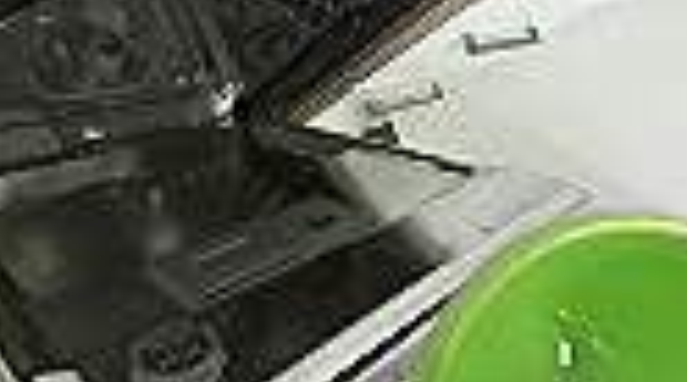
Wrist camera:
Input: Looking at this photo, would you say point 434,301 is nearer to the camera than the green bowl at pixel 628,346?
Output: no
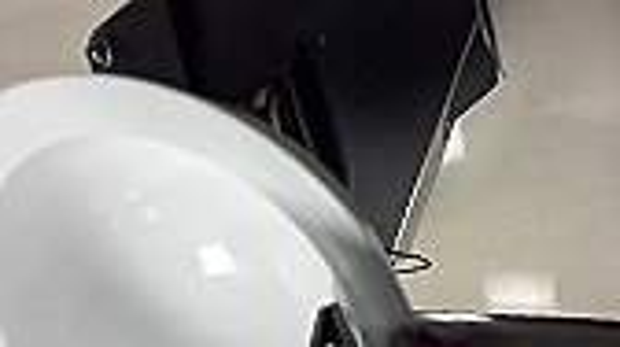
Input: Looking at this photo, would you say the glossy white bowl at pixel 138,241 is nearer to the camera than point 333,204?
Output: no
